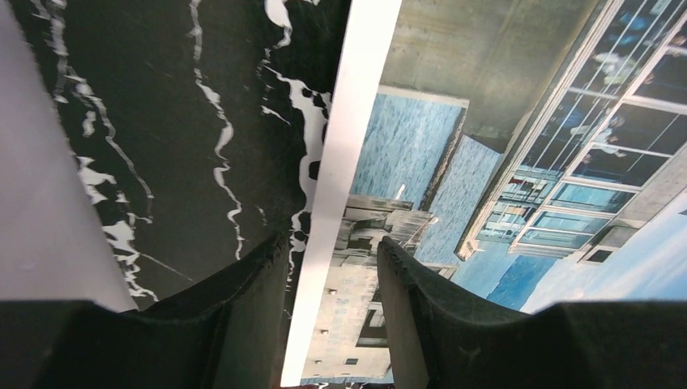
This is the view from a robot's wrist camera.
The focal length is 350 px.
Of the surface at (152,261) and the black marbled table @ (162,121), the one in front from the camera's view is the black marbled table @ (162,121).
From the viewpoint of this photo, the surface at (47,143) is 13.3 centimeters away.
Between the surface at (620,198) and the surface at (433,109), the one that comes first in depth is the surface at (433,109).
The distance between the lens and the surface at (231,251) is 17.9 centimeters.
